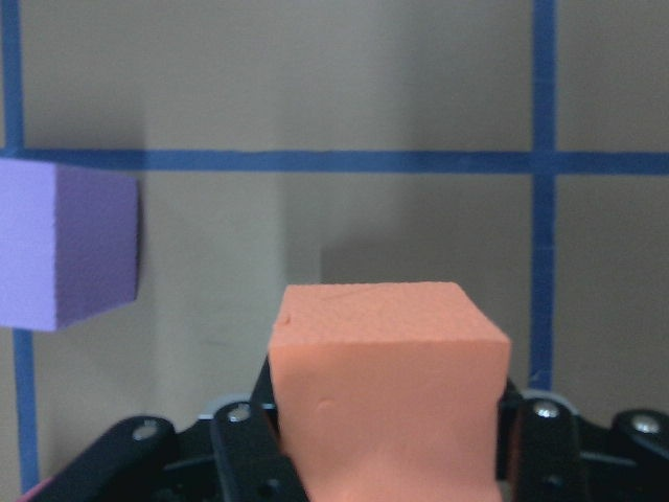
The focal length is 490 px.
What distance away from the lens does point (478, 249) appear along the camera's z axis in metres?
0.21

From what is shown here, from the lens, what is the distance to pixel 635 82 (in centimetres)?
20.5

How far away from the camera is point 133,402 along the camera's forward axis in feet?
0.76

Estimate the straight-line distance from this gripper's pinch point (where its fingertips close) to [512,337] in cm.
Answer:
8.5

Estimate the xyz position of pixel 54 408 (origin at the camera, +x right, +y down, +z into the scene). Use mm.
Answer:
(-139, 77, 235)

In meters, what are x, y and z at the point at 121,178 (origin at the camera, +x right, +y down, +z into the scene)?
(-0.094, -0.030, 0.208)

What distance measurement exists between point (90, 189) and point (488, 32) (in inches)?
6.86

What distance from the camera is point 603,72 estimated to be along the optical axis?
0.20 m

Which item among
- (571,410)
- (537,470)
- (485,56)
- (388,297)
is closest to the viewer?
(537,470)

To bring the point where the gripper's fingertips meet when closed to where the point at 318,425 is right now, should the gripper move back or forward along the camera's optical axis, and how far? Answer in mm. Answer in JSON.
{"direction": "back", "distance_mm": 38}

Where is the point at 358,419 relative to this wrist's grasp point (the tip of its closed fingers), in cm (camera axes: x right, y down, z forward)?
(-0.8, 0.4, -3.8)

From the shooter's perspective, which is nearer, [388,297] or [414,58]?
[388,297]

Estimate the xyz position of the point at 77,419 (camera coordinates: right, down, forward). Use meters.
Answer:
(-0.128, 0.082, 0.235)

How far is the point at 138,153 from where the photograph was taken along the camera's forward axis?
22.4cm

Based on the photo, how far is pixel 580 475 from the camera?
0.08 metres

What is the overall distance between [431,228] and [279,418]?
0.397ft

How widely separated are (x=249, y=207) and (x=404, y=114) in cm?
8.0

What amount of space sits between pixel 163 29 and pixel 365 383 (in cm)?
18.7

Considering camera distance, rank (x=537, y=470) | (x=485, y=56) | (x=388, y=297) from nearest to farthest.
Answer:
(x=537, y=470) < (x=388, y=297) < (x=485, y=56)

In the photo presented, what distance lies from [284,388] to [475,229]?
126mm

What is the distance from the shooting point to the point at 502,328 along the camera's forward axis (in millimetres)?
216

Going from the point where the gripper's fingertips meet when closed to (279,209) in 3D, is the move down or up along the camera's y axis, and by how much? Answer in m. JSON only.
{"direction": "up", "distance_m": 0.057}

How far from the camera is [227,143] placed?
0.22m

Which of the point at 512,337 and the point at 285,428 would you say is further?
the point at 512,337

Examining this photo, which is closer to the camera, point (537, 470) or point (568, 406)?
point (537, 470)

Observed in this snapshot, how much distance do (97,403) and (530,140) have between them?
0.23 meters

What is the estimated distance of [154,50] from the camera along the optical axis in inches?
8.69
